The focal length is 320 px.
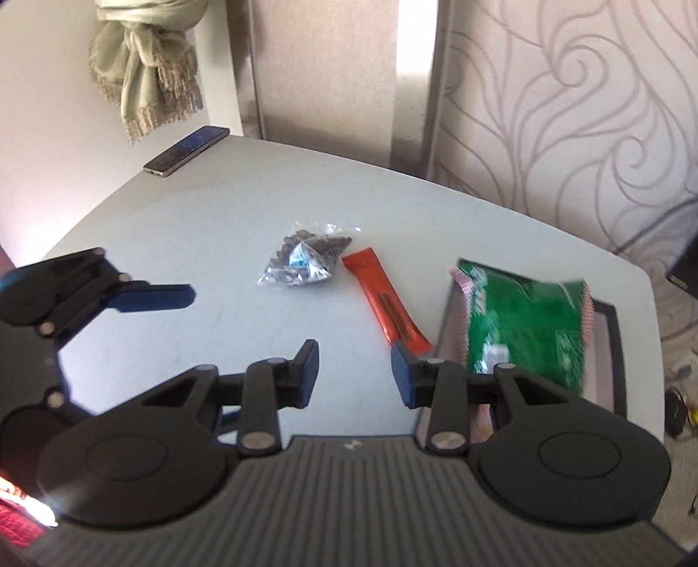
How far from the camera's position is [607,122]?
0.30m

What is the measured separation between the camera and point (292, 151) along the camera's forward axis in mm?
456

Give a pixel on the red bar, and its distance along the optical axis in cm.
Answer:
[384,301], 26.6 cm

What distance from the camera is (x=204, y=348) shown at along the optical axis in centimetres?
24.5

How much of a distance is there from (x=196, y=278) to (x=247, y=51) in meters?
0.41

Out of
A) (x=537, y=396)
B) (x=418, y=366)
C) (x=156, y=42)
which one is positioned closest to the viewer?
(x=537, y=396)

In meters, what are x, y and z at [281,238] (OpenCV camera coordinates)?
(-0.075, -0.032, 0.333)

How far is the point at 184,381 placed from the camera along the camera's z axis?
0.07m

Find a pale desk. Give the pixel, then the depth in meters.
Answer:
[183,244], 0.327 meters

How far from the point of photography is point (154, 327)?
0.838ft

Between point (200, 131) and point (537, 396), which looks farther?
point (200, 131)

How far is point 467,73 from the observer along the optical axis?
37.5cm

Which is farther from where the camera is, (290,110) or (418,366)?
(290,110)

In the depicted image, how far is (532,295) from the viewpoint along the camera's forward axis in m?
0.20

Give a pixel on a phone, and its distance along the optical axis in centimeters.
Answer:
(186,151), 46.2 centimeters

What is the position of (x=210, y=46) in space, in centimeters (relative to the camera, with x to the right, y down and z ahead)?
(-28.5, -44.2, 48.4)

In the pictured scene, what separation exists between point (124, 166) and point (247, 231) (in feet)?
1.36

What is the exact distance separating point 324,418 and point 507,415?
17.4 centimetres

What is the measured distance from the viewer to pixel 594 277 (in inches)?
11.79

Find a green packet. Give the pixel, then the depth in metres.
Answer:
[524, 323], 0.189 metres

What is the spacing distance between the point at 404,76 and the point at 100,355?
478 mm
